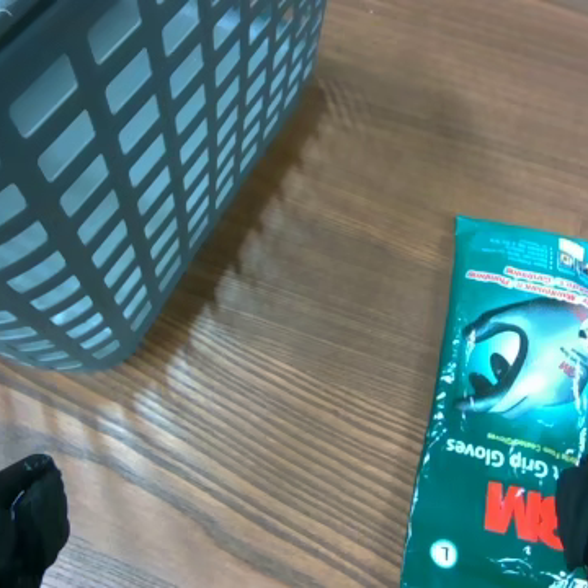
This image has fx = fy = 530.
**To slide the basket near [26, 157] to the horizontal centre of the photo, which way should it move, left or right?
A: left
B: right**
B: right

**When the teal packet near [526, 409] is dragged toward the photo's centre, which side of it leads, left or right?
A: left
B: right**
A: left

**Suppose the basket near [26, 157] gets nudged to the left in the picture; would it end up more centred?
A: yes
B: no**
B: no

